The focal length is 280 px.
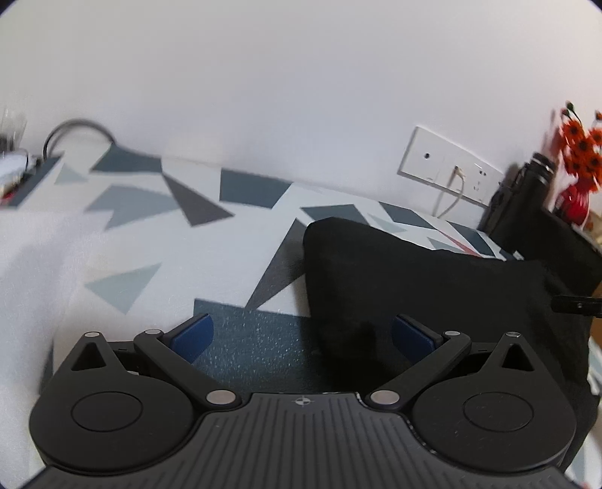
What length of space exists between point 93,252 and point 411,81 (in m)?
0.49

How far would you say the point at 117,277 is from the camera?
0.553 ft

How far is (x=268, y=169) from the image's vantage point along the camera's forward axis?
42.9cm

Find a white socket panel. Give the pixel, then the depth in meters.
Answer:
(447, 165), 0.485 meters

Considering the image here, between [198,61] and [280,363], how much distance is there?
387 mm

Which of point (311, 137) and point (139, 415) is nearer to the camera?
point (139, 415)

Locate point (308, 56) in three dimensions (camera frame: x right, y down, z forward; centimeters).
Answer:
(1.0, -27.7, 33.7)

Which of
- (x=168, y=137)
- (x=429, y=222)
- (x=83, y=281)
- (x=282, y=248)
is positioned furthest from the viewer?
(x=429, y=222)

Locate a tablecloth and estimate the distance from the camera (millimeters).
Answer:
[211,240], 242 millimeters

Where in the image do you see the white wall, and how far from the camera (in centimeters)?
(282, 82), 35.5 centimeters

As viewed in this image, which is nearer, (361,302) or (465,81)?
(361,302)

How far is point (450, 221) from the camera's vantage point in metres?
0.57

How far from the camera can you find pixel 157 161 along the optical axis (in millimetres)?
354

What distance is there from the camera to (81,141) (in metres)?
0.31

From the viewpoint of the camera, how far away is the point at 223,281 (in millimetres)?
206

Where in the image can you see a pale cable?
(462,187)

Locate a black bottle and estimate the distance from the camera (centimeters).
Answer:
(527, 187), 47.3 centimeters

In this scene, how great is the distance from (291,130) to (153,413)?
0.41 metres

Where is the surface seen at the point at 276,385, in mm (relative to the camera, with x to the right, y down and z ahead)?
(-14, 79, 147)

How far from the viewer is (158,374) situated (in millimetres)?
73

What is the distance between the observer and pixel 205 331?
0.411 feet

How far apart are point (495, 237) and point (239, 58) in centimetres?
64.9
